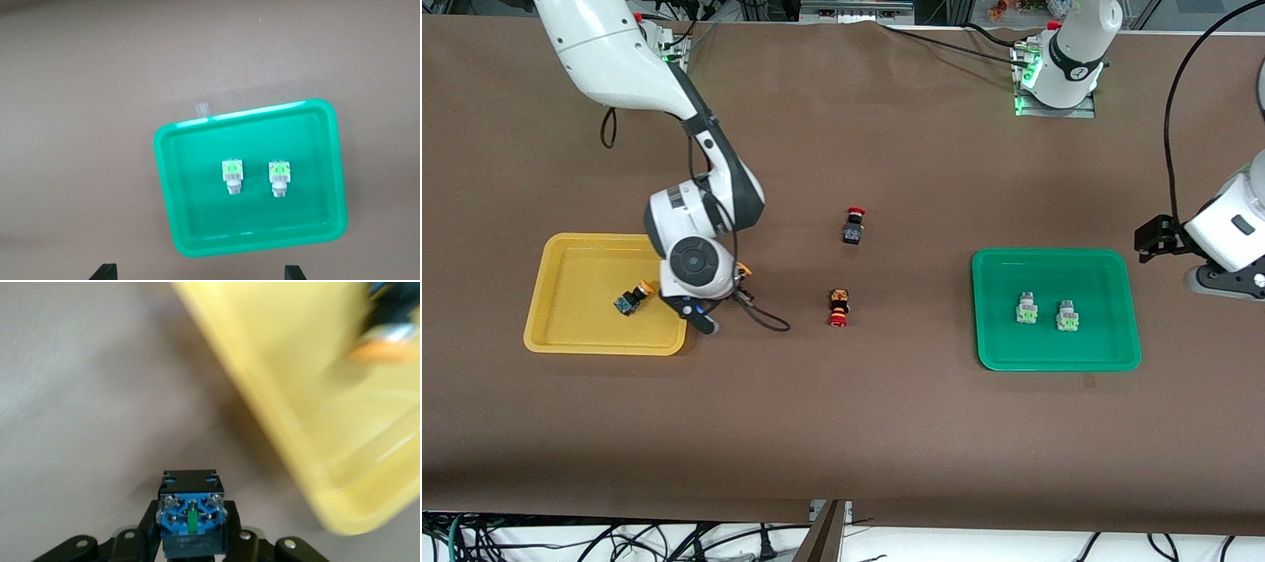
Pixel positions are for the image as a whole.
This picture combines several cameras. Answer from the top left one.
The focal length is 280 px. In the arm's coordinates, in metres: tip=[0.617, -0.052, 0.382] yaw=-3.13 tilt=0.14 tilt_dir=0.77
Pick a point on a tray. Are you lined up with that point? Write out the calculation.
Tray: at (203, 219)
Going straight down, the gripper lands at: (235, 160)
Error right in the image ~ -0.065 m
Error up in the image ~ -0.123 m
Image right, in the arm's axes = (cos(yaw), sin(yaw)) = (cos(-3.13), sin(-3.13)) = (-1.000, -0.012)
Image up, in the arm's axes = (-sin(yaw), cos(yaw)) = (0.012, -1.000)
Move = error right * image right + error up * image up = -0.065 * (-1.000, -0.012) + (-0.123) * (0.012, -1.000) = (0.064, 0.124) m
Goal = tip + move = (0.617, -0.052) + (0.064, 0.124) = (0.681, 0.072) m
Length of the move = sqrt(0.064**2 + 0.124**2) = 0.140 m
Lined up (within 0.02 m)? 0.140 >= 0.02, so no
